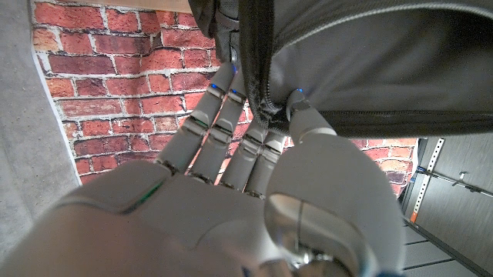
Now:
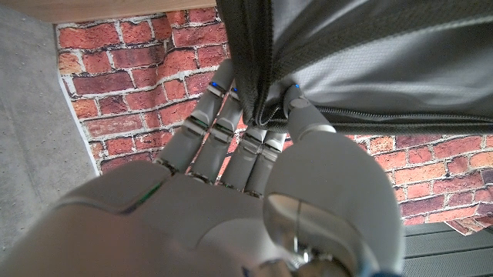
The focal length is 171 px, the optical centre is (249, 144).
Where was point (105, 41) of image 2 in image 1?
[87, 23]
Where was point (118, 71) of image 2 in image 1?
[99, 56]
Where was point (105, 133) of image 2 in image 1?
[81, 114]
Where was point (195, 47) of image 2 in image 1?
[181, 48]
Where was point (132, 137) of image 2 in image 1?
[109, 120]
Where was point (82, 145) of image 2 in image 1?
[55, 124]
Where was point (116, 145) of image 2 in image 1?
[92, 127]
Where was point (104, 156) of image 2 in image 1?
[78, 136]
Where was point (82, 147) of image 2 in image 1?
[55, 126]
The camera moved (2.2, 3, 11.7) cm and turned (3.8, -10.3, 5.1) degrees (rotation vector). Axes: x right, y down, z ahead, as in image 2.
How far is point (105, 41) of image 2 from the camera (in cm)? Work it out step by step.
In image 1: (87, 23)
Lens distortion: small, but non-square pixels can throw off triangulation
Estimated depth ≈ 56.6 cm
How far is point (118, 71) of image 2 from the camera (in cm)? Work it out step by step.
In image 1: (99, 56)
Lens distortion: small, but non-square pixels can throw off triangulation
Estimated depth ≈ 59.7 cm
